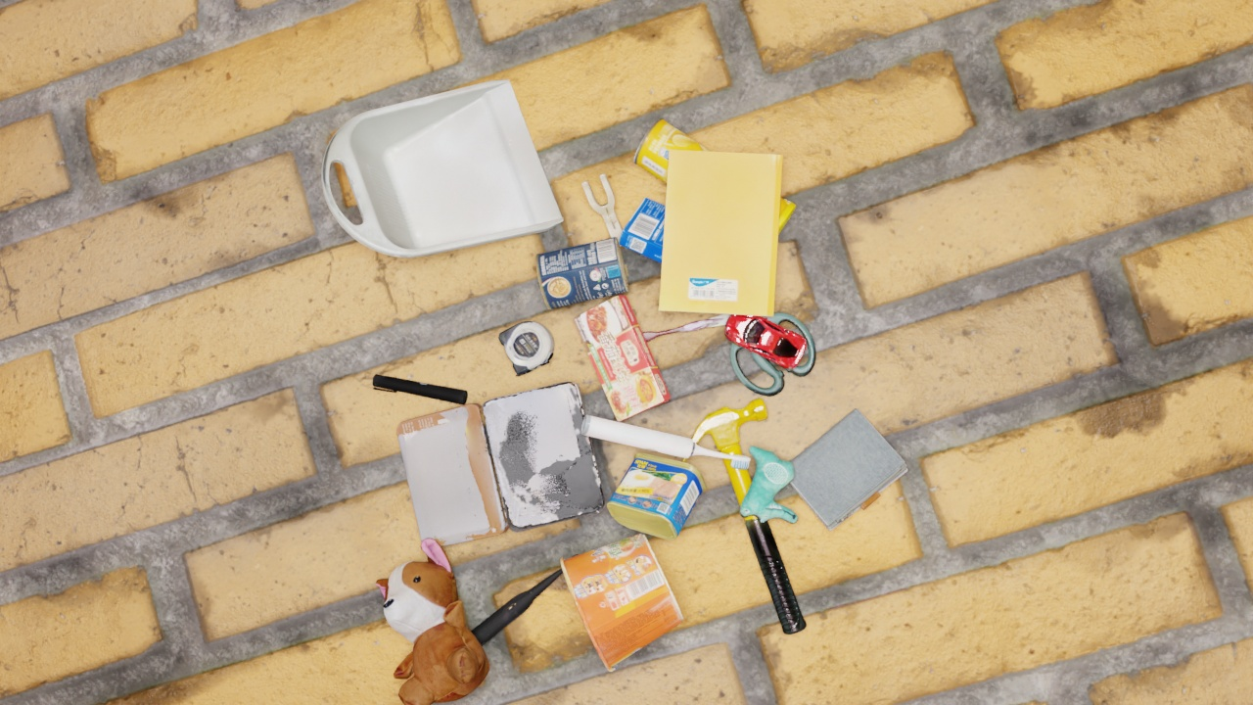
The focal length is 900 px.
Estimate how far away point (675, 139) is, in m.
1.138
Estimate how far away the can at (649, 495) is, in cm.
113.7
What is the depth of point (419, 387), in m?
1.214
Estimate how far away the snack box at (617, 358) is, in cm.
118.5
